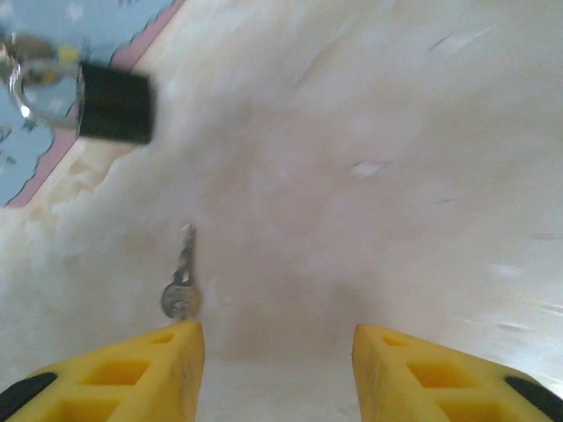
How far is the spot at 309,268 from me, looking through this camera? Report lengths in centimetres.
13.1 centimetres.
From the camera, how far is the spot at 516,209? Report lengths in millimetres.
109 millimetres.
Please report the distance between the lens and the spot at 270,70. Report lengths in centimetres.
14.2 centimetres.
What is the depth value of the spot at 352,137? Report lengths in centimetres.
12.8 centimetres.
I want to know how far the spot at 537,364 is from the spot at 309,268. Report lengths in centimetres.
7.6 centimetres.
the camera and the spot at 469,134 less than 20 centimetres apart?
Yes.
